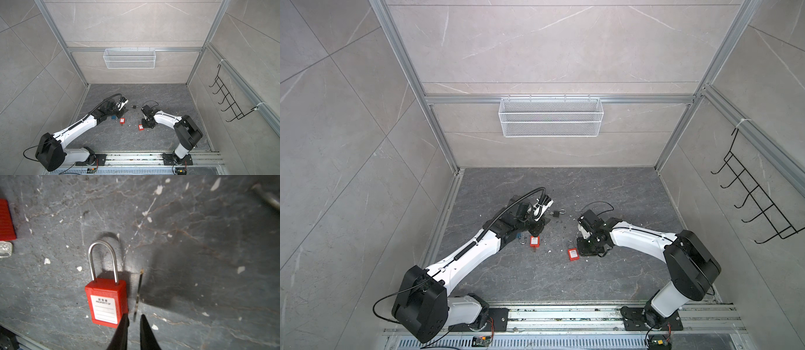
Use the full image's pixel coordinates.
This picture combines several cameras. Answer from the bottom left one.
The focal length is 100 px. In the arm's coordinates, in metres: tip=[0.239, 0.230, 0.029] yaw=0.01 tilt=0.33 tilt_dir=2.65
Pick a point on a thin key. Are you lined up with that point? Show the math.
Thin key: at (138, 296)
Spot straight below the gripper: (137, 304)
Gap right in the picture ≈ 0.001 m
Gap up in the picture ≈ 0.011 m
Picture right, in the arm's axes = (cos(yaw), sin(yaw)) = (cos(0.01), sin(0.01)) = (1.000, 0.010)
Picture up, in the arm's axes = (-sin(yaw), cos(yaw)) = (-0.010, 1.000)
Move = gap right × picture right + gap up × picture up = 0.001 × (1.000, 0.010) + 0.011 × (-0.010, 1.000) = (0.001, 0.011) m
Target = tip + move = (0.239, 0.230) + (0.001, 0.011) = (0.240, 0.241) m
Length of the move = √(0.001² + 0.011²) = 0.011 m
Lined up (within 0.02 m)? 0.011 < 0.02, so yes
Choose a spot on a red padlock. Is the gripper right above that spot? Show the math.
Red padlock: at (107, 300)
Spot straight below the gripper: (137, 304)
Gap right in the picture ≈ -0.026 m
Gap up in the picture ≈ 0.014 m
Picture right, in the arm's axes = (cos(yaw), sin(yaw)) = (cos(0.01), sin(0.01)) = (1.000, 0.010)
Picture up, in the arm's axes = (-sin(yaw), cos(yaw)) = (-0.010, 1.000)
Move = gap right × picture right + gap up × picture up = -0.026 × (1.000, 0.010) + 0.014 × (-0.010, 1.000) = (-0.026, 0.014) m
Target = tip + move = (0.239, 0.230) + (-0.026, 0.014) = (0.213, 0.244) m
Length of the move = √((-0.026)² + 0.014²) = 0.030 m
Lined up (within 0.02 m)? 0.030 ≥ 0.02, so no
